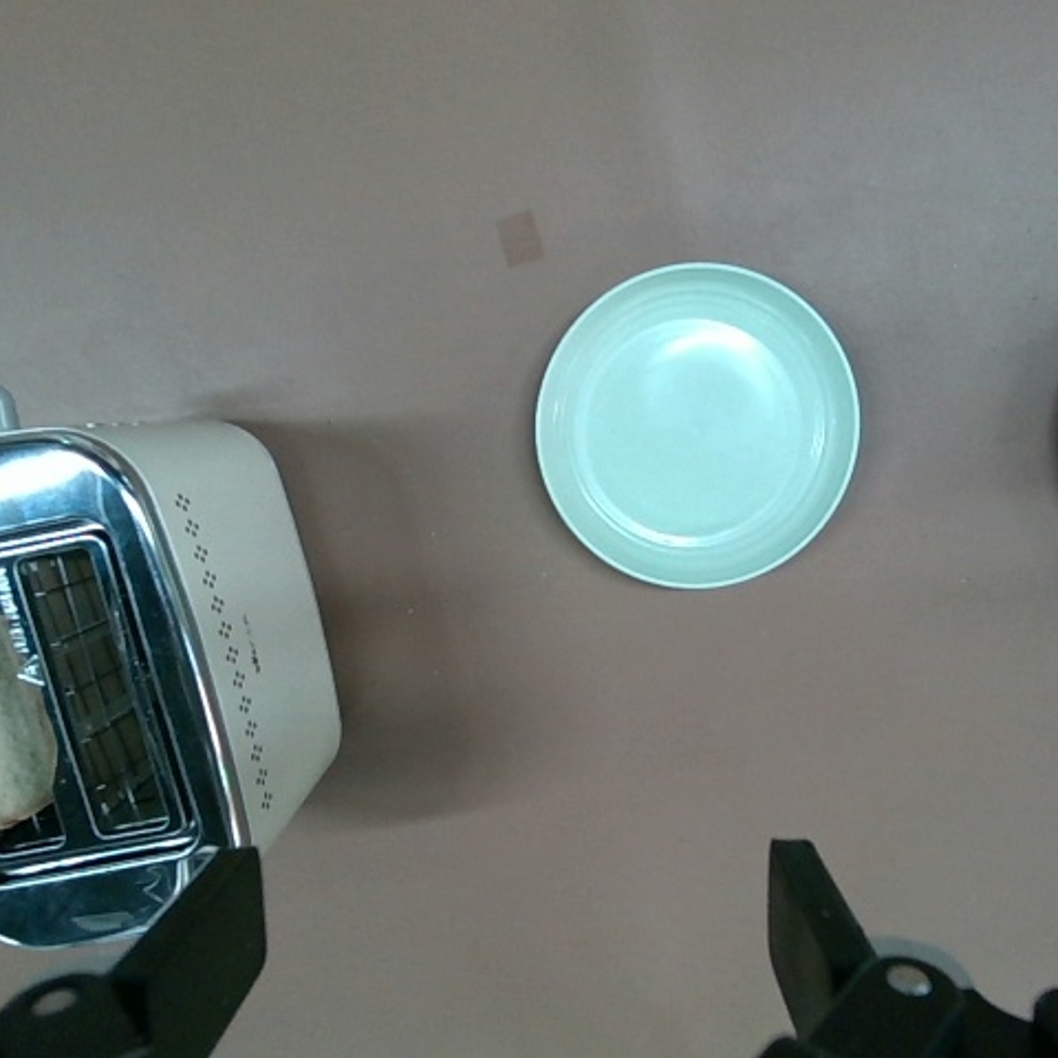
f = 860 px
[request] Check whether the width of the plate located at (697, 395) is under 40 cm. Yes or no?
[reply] yes
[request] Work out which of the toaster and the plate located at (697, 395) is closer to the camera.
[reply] The toaster is closest.
